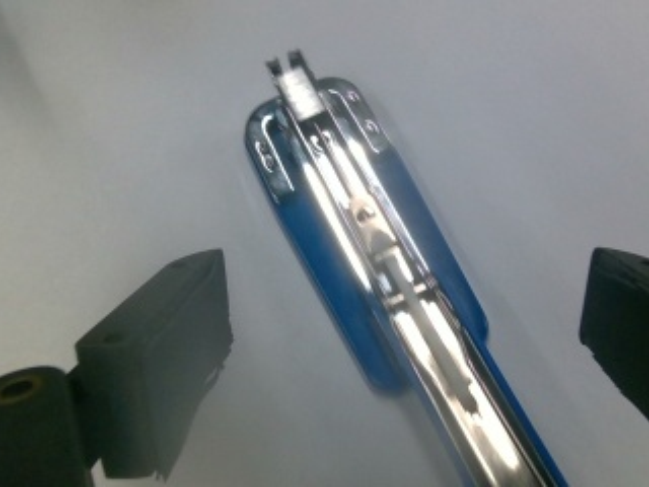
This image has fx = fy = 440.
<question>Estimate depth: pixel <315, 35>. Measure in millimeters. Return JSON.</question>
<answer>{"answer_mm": 226}</answer>
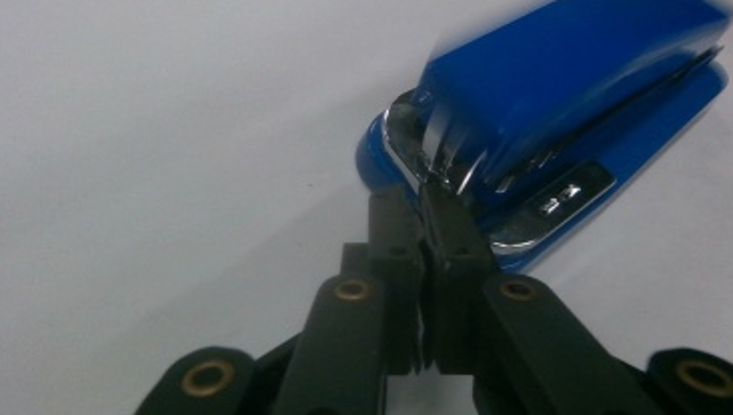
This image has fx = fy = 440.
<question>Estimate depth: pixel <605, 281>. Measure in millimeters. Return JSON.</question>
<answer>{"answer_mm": 117}</answer>
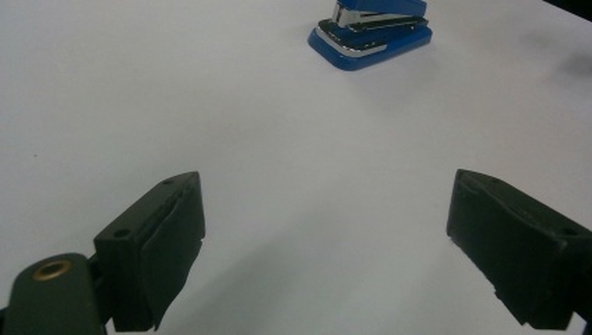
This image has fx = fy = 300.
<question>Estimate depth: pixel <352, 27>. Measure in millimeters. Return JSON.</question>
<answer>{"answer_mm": 247}</answer>
